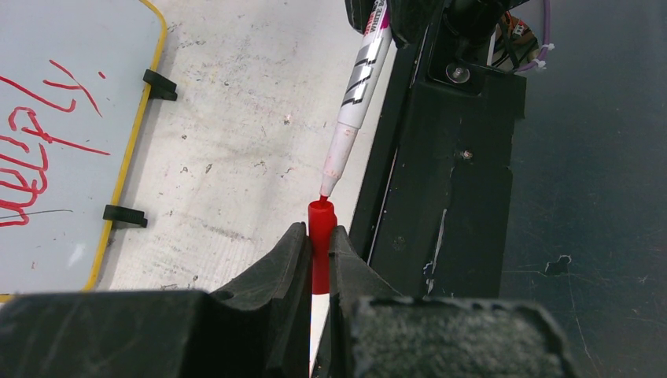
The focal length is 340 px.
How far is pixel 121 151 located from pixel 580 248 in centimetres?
47.5

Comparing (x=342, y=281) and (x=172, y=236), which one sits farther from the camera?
(x=172, y=236)

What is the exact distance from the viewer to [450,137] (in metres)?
0.387

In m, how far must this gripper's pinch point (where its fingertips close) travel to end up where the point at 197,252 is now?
0.214

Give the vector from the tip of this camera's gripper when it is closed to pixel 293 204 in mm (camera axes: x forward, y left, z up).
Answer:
(195, 33, 6)

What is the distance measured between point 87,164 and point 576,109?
0.535 m

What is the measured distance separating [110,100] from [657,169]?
0.602m

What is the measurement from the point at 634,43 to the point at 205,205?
594mm

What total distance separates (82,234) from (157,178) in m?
0.083

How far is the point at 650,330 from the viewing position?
34.2cm

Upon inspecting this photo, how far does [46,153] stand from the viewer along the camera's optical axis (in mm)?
264

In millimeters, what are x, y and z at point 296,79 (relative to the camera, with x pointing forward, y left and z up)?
(391, 40, 130)

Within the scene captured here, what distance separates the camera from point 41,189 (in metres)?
0.259

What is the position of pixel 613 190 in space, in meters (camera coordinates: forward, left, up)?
(0.387, -0.325, 0.004)

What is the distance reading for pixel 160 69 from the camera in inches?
14.81

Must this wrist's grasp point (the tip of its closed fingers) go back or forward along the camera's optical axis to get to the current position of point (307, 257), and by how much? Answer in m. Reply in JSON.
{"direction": "back", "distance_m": 0.039}

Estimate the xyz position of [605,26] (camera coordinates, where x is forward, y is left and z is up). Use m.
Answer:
(0.466, -0.380, 0.231)

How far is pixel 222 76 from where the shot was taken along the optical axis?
1.253 ft

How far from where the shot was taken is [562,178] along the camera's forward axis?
38.5 cm

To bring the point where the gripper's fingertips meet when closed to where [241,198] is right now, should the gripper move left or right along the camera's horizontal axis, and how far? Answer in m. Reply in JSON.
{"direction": "left", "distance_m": 0.085}

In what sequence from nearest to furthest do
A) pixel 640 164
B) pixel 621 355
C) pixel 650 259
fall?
1. pixel 621 355
2. pixel 650 259
3. pixel 640 164

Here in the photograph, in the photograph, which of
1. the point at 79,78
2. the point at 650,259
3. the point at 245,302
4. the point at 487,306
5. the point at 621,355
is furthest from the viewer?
the point at 650,259

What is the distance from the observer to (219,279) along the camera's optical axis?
1.036ft

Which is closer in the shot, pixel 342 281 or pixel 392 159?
pixel 342 281

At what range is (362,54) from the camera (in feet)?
0.397

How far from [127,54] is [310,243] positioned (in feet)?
1.023

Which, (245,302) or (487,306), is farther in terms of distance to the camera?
(245,302)
